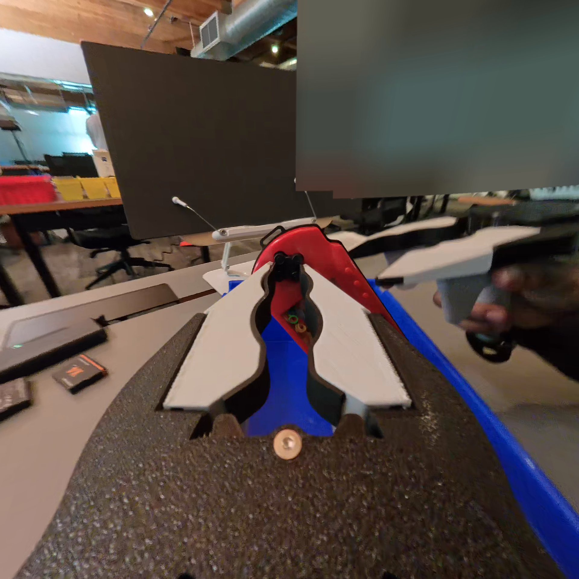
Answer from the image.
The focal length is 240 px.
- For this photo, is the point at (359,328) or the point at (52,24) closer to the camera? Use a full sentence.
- Between the point at (359,328) and the point at (52,24), the one closer to the camera is the point at (359,328).
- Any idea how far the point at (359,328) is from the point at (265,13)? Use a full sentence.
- From the point at (359,328) to the point at (265,13) it is 4.68 meters.
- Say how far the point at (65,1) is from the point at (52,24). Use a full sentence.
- The distance from the point at (65,1) to the point at (52,24) is 0.53 meters.
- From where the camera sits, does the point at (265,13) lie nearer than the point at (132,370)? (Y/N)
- N
